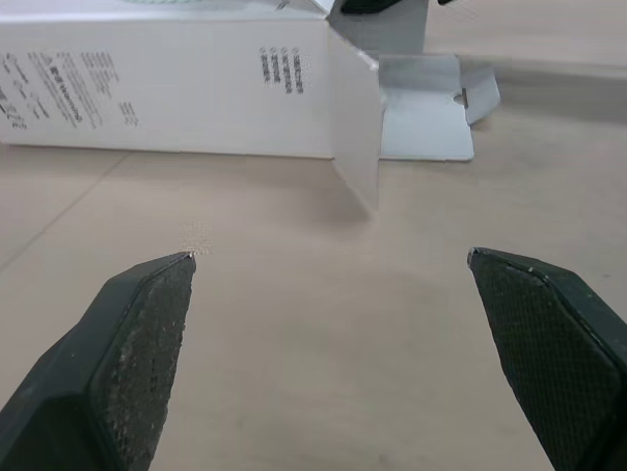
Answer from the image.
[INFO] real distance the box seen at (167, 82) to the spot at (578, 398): 25 centimeters
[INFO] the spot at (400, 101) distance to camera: 30 centimeters
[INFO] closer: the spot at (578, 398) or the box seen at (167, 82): The spot at (578, 398)
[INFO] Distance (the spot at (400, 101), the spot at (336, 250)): 16 centimeters
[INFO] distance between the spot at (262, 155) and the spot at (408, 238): 12 centimeters
